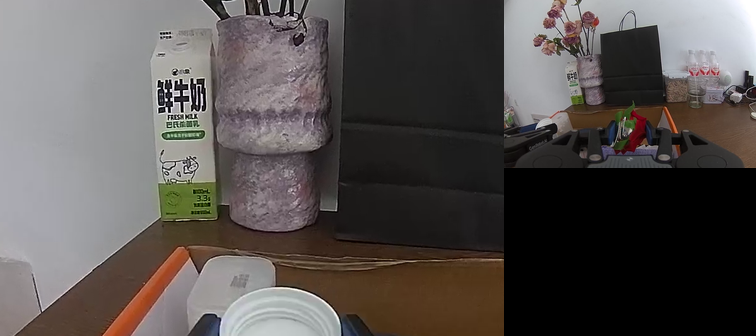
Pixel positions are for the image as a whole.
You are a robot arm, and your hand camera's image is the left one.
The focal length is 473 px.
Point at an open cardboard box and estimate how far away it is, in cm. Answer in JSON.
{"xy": [443, 285], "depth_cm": 30.4}
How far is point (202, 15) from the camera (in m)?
0.596
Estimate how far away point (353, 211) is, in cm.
51.0
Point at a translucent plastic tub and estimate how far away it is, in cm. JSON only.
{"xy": [236, 279], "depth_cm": 25.5}
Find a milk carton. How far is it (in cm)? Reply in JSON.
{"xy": [185, 129], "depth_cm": 54.8}
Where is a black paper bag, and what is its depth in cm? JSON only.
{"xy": [456, 90], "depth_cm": 45.6}
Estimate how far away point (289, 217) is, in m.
0.547
